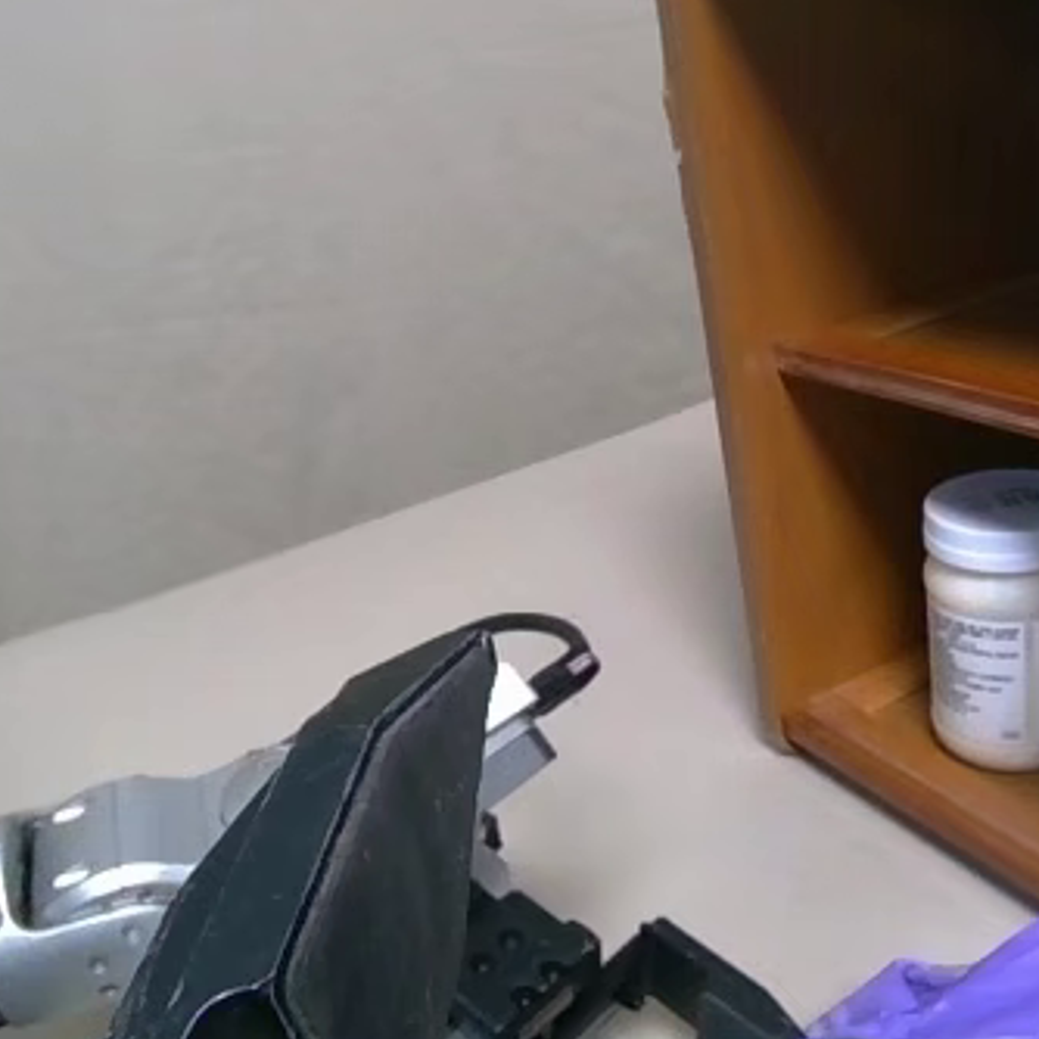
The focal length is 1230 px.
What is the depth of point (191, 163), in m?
0.77
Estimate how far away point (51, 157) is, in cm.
73.6
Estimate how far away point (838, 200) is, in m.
0.46
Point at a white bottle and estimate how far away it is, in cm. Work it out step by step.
Location: (1009, 577)
Endpoints: (1009, 471), (1009, 769)
Size in the image = 769 − 471 = 298 px
Physical size ≈ 11.1 cm
Distance = focal length × physical size ÷ size in the image = 1230 × 11.1 ÷ 298 = 45.8 cm
